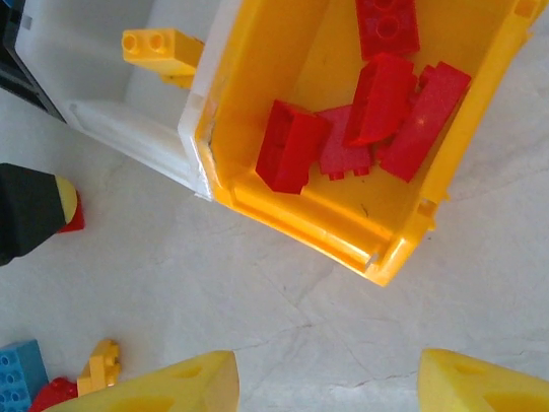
Question: With x growing to the right, is centre_x minus the yellow brick located at <162, 49>'s x less than zero?
Answer: No.

Question: Suppose a hand presses on the camera-view right side of the yellow brick located at <162, 49> and shoves it sideways; will the yellow brick located at <162, 49> go toward the gripper or away from the gripper?
Answer: Away from the gripper.

